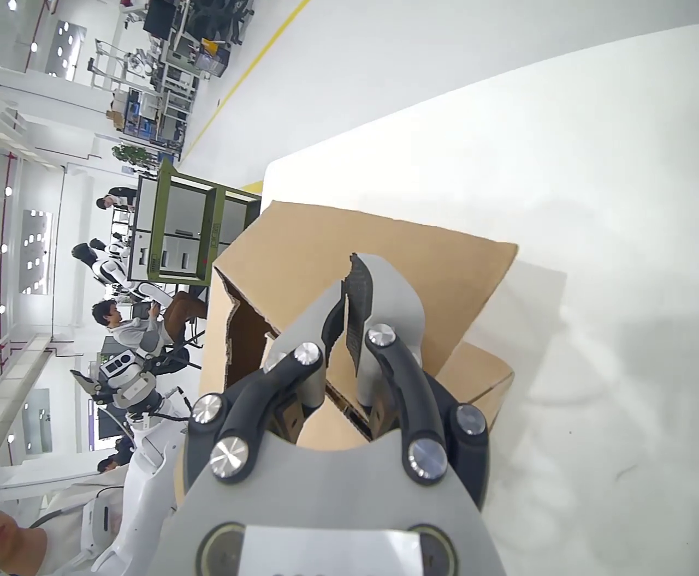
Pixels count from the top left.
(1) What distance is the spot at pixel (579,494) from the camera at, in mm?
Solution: 160 mm
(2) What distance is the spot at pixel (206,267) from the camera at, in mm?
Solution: 1632 mm
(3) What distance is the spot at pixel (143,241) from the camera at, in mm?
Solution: 1756 mm
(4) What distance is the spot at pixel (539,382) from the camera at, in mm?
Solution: 188 mm
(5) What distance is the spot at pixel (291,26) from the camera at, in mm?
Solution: 2108 mm
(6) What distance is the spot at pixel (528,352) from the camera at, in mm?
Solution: 195 mm
